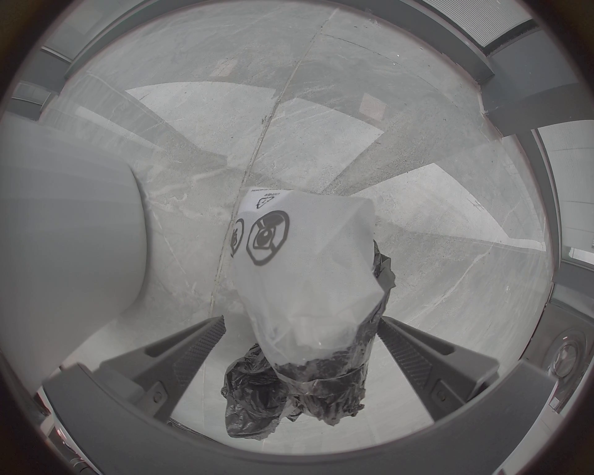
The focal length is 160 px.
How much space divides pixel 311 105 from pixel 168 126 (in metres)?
0.15

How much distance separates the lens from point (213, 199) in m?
0.14

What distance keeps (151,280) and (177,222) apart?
0.08 m

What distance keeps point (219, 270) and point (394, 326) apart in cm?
14.4

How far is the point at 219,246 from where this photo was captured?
139 mm

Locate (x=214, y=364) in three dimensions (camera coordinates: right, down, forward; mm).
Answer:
(-97, 150, 150)

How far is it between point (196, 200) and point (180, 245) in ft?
0.15

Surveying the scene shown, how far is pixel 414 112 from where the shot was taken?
12.3cm

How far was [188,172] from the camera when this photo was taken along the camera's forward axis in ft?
0.43

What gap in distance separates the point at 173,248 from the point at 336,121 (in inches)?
7.87

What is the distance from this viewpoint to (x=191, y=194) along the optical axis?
0.437 ft

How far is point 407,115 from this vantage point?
12.5 cm

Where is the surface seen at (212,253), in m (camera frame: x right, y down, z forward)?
(-0.077, 0.014, 0.139)

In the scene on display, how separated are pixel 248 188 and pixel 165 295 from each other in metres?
0.14

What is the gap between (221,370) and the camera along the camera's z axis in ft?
0.49

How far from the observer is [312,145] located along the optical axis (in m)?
0.13

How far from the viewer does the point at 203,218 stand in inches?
5.35

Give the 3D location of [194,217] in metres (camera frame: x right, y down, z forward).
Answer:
(-0.095, -0.019, 0.135)
